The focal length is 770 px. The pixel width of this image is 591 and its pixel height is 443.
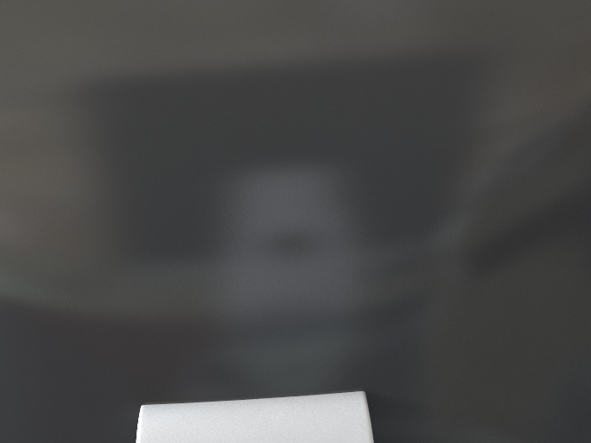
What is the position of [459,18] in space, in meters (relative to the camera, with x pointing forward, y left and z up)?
(0.32, -0.07, 0.09)

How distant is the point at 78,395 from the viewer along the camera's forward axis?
361 millimetres

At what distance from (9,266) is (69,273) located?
27 millimetres

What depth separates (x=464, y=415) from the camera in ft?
1.22

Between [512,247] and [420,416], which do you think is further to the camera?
[420,416]

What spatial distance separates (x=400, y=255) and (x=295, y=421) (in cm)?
9

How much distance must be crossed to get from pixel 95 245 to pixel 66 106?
0.20 feet

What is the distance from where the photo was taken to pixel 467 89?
1.06 feet

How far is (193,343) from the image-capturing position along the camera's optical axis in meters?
0.35

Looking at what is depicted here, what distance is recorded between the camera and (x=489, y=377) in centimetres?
36

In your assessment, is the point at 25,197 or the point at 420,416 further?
the point at 420,416

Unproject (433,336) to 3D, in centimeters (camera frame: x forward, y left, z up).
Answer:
(35, -6, -5)

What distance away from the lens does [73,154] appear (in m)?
0.33

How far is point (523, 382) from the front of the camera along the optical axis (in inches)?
14.5

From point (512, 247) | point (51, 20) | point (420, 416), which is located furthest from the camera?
point (420, 416)

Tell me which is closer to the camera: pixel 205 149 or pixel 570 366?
pixel 205 149

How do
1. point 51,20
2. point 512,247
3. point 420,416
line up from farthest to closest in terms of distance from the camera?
point 420,416 → point 512,247 → point 51,20

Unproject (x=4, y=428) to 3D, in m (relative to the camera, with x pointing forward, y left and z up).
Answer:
(0.37, 0.14, -0.10)

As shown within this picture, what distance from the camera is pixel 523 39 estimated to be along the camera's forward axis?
12.6 inches

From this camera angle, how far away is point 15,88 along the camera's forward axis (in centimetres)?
32

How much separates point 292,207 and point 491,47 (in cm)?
11

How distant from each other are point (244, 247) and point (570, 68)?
159mm

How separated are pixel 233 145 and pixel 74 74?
74 millimetres
